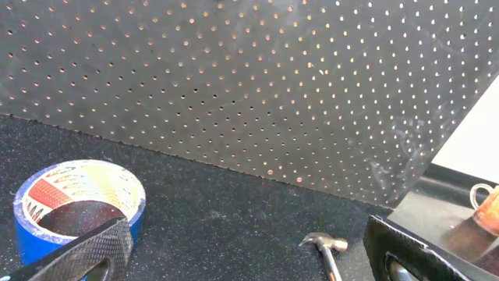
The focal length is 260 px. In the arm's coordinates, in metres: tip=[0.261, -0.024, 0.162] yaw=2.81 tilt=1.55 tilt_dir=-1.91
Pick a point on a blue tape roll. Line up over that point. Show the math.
Blue tape roll: at (39, 241)
Where the gripper would land: below the picture
Gap right in the picture ≈ -0.108 m
Gap up in the picture ≈ 0.041 m
Picture right, in the arm's axes = (cos(yaw), sin(yaw)) = (cos(2.81), sin(2.81)) = (-0.946, 0.326)
Picture up, in the arm's axes = (-sin(yaw), cos(yaw)) = (-0.326, -0.946)
Move = gap right × picture right + gap up × picture up = -0.108 × (-0.946, 0.326) + 0.041 × (-0.326, -0.946) = (0.089, -0.074) m
New position = tip + move = (0.261, -0.024) + (0.089, -0.074) = (0.350, -0.098) m
Length of the move = √(0.089² + (-0.074)²) = 0.116 m
Lined up before moving (within 0.02 m)? 0.116 ≥ 0.02, so no
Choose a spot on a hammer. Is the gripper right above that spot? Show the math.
Hammer: at (324, 241)
Where the gripper would land: below the picture
Gap right in the picture ≈ 0.149 m
Gap up in the picture ≈ 0.140 m
Picture right, in the arm's axes = (cos(yaw), sin(yaw)) = (cos(2.81), sin(2.81)) = (-0.946, 0.326)
Picture up, in the arm's axes = (-sin(yaw), cos(yaw)) = (-0.326, -0.946)
Move = gap right × picture right + gap up × picture up = 0.149 × (-0.946, 0.326) + 0.140 × (-0.326, -0.946) = (-0.187, -0.084) m
New position = tip + move = (0.261, -0.024) + (-0.187, -0.084) = (0.074, -0.108) m
Length of the move = √((-0.187)² + (-0.084)²) = 0.205 m
Lined up (within 0.02 m)? 0.205 ≥ 0.02, so no
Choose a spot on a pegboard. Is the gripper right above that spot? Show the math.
Pegboard: at (313, 94)
Where the gripper would land: below the picture
Gap right in the picture ≈ 0.090 m
Gap up in the picture ≈ 0.258 m
Picture right, in the arm's axes = (cos(yaw), sin(yaw)) = (cos(2.81), sin(2.81)) = (-0.946, 0.326)
Picture up, in the arm's axes = (-sin(yaw), cos(yaw)) = (-0.326, -0.946)
Move = gap right × picture right + gap up × picture up = 0.090 × (-0.946, 0.326) + 0.258 × (-0.326, -0.946) = (-0.169, -0.215) m
New position = tip + move = (0.261, -0.024) + (-0.169, -0.215) = (0.092, -0.239) m
Length of the move = √((-0.169)² + (-0.215)²) = 0.273 m
Lined up (within 0.02 m)? 0.273 ≥ 0.02, so no
